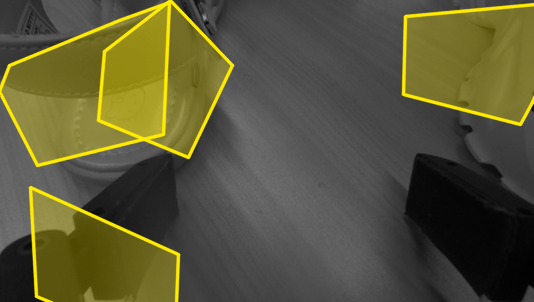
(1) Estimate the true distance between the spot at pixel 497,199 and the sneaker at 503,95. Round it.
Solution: 6 cm
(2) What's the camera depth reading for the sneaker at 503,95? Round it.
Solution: 10 cm
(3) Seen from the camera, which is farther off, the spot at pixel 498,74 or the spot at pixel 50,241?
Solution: the spot at pixel 498,74
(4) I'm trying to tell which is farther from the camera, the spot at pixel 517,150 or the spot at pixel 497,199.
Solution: the spot at pixel 517,150
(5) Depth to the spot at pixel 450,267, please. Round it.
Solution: 9 cm
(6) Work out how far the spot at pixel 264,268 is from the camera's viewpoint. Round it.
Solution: 9 cm
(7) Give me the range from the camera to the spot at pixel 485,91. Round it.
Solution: 11 cm
